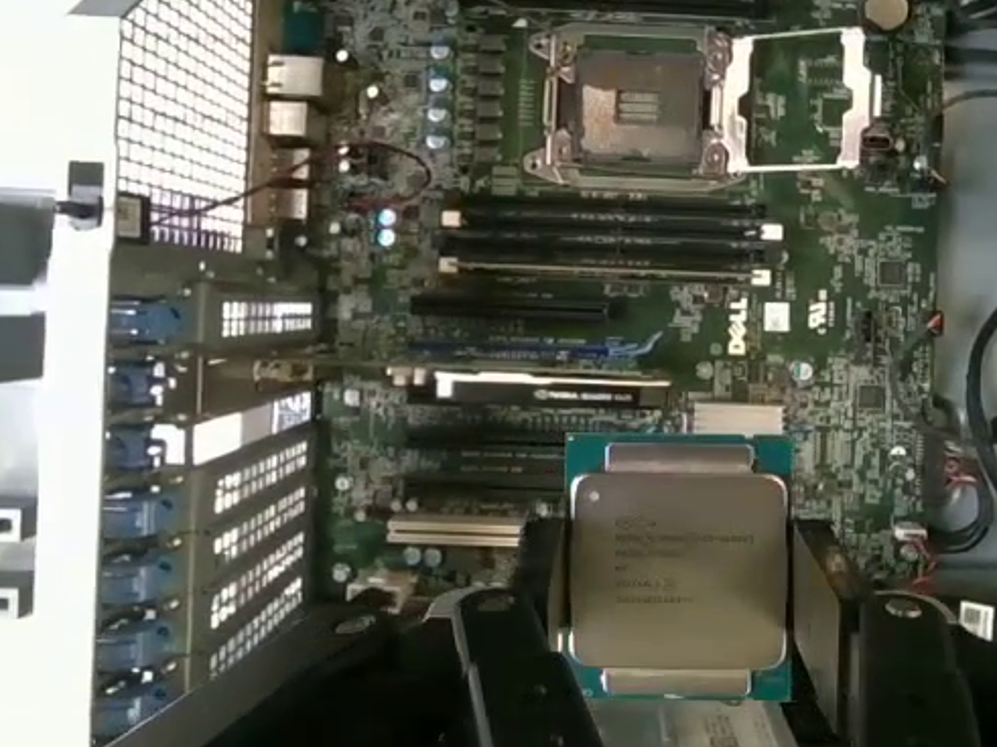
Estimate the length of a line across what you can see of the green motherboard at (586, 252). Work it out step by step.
Real size: about 28.9 cm
Opposite edges: (317, 252), (935, 252)
Apparent size = 935 - 317 = 618 px
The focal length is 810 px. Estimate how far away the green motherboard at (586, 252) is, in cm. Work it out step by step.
Distance = focal length * real size / apparent size = 810 * 28.9 / 618 = 37.9 cm
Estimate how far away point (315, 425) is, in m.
0.372
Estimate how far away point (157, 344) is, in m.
0.255
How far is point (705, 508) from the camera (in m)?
0.158
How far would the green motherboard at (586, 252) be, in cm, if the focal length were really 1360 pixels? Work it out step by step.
Distance = focal length * real size / apparent size = 1360 * 28.9 / 618 = 63.6 cm
